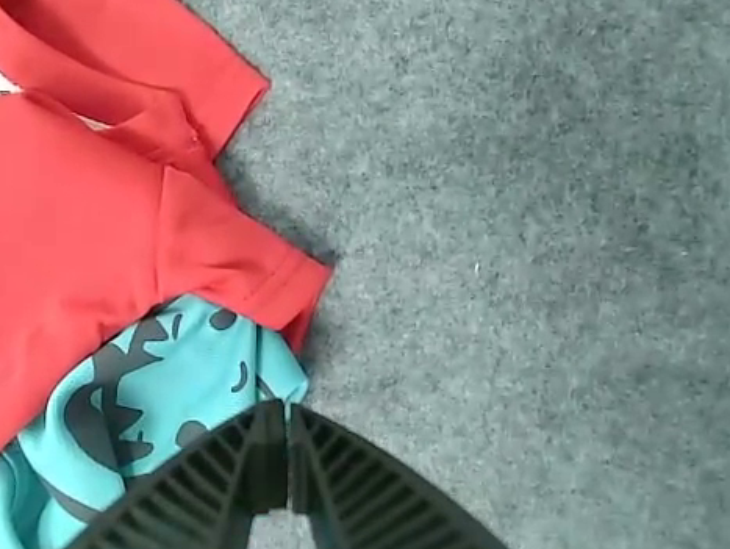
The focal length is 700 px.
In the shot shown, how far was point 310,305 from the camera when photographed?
26.1 centimetres

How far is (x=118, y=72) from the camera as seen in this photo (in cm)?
25.9

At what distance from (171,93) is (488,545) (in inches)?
8.35

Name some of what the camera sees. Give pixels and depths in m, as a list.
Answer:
- red shirt (21,282): 0.223 m

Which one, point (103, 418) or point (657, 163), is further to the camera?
point (657, 163)

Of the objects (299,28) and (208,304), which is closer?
(208,304)

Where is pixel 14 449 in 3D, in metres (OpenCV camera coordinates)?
(-0.108, 0.054, 0.211)

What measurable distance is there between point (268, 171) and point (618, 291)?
0.136 meters

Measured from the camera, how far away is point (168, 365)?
0.230 m

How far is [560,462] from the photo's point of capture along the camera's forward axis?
264mm

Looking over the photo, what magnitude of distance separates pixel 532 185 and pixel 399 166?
4.9 cm

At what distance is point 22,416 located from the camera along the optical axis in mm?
209

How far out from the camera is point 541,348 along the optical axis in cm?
26.3

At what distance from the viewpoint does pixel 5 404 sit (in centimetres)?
21.0

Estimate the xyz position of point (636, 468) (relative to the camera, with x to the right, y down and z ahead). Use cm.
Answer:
(9.9, 7.1, 26.3)

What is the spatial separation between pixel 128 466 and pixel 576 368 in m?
0.161

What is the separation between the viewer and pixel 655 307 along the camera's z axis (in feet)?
0.855

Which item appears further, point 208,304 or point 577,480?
point 577,480
